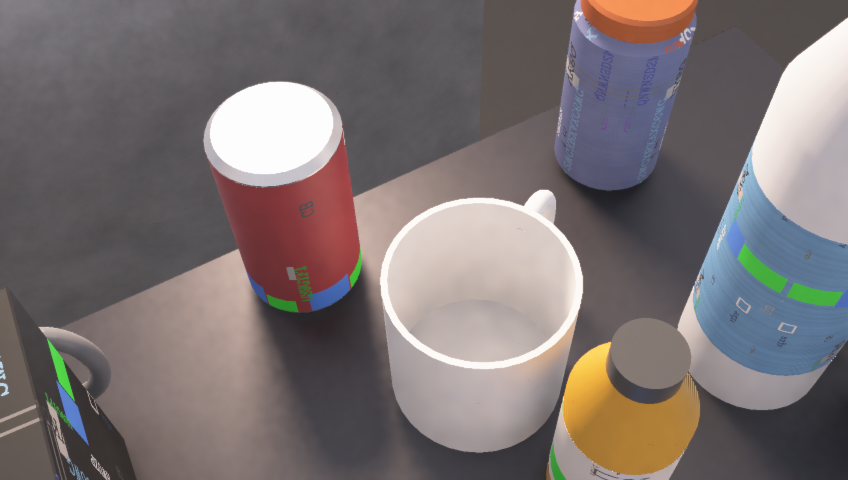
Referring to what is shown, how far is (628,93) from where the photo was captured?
0.477 m

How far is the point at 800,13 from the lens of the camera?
1.793m

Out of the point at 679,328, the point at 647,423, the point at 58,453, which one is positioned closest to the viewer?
the point at 58,453

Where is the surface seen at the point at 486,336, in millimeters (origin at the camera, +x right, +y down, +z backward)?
(34, 53, -492)

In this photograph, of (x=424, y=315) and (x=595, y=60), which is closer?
(x=595, y=60)

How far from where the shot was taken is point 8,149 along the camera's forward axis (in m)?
0.830

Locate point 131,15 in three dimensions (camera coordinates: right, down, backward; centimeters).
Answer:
(-25.7, -19.7, -79.1)

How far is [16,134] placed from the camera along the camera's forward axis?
32.36 inches

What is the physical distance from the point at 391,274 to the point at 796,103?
190 millimetres

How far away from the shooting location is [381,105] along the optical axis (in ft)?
3.436

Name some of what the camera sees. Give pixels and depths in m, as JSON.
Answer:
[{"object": "mug", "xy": [483, 312], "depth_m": 0.500}]

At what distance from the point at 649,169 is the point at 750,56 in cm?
14.0

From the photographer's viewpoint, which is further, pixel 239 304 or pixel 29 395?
pixel 239 304

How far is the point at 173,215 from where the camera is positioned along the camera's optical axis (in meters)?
1.006

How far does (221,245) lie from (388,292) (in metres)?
0.708

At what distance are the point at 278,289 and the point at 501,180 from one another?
160mm

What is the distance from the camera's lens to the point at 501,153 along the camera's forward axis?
1.874ft

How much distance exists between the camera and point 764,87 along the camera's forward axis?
1.963 feet
